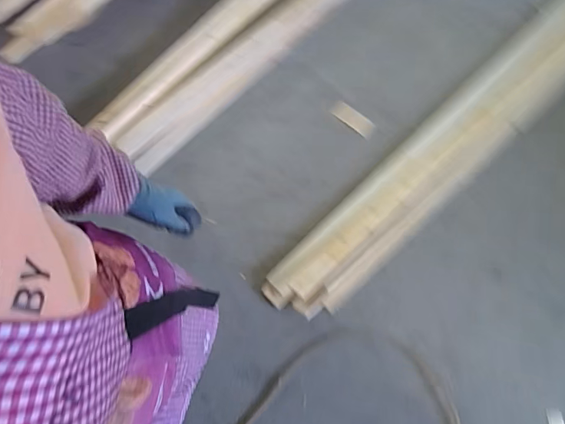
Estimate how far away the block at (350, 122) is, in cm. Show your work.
Edges: (333, 106), (372, 133)
Actual size ≈ 17.4 cm
Apparent size = √((372 − 333)² + (133 − 106)²) = 47 px
Focal length ≈ 430 px
Depth = focal length × actual size / apparent size = 430 × 17.4 / 47 = 159.2 cm
